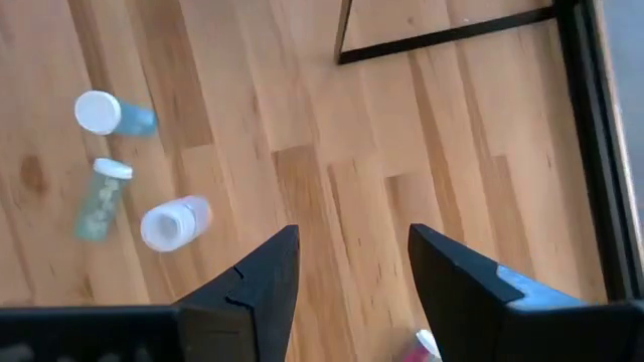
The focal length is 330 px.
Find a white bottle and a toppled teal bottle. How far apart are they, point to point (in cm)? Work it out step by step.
White bottle: at (175, 221), depth ≈ 21.8 cm
Toppled teal bottle: at (113, 172), depth ≈ 25.0 cm
Gap in the image plane ≈ 7.3 cm
Depth gap = 25.0 - 21.8 = 3.2 cm
Straight-line distance = sqrt(gap in the image plane^2 + depth gap^2) = sqrt(7.3^2 + 3.2^2) = 8.0 cm
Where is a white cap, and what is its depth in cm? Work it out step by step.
Position in the image: (97, 107)
Opposite edges: (98, 91), (98, 134)
Apparent size = 134 - 91 = 43 px
Actual size ≈ 2.8 cm
Distance from the camera = focal length * actual size / apparent size = 330 * 2.8 / 43 = 21.5 cm
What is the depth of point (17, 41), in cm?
26.3
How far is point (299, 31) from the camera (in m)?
0.277
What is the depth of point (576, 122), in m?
0.294
